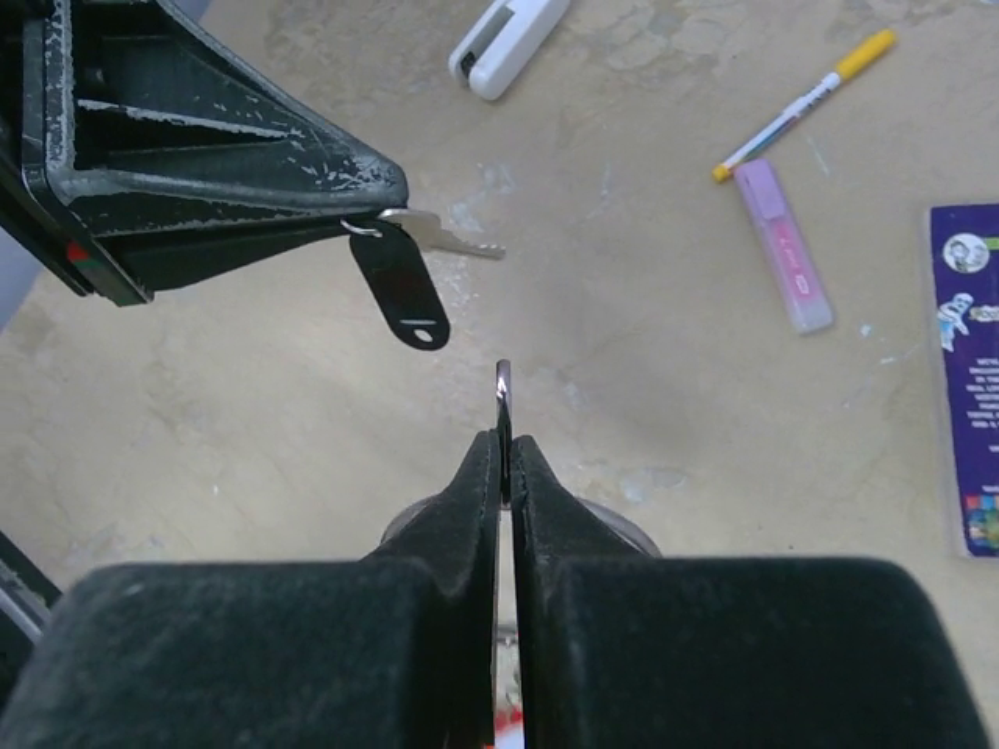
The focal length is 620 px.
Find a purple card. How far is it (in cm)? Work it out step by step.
Position in the image: (962, 230)
Opposite edges: (964, 206), (964, 545)
Span in the image = 545 − 206 = 339 px
Actual span ≈ 19.1 cm
Depth = focal length × actual span ÷ span in the image = 620 × 19.1 ÷ 339 = 34.9 cm
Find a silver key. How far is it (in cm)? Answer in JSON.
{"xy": [422, 225], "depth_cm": 17.5}
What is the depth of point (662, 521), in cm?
38.2
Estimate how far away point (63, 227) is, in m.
0.14
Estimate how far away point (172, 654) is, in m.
0.03
